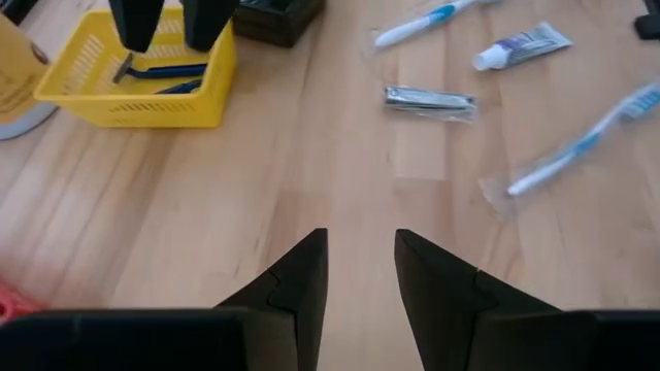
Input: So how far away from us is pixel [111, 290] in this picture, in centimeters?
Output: approx. 25.2 cm
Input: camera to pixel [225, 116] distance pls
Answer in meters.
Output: approx. 0.318 m
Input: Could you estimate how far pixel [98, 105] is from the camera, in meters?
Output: approx. 0.278 m
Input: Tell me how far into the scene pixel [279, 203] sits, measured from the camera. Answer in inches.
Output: approx. 10.7 in
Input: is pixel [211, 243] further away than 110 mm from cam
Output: yes
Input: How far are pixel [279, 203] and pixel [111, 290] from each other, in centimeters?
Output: approx. 14.3 cm
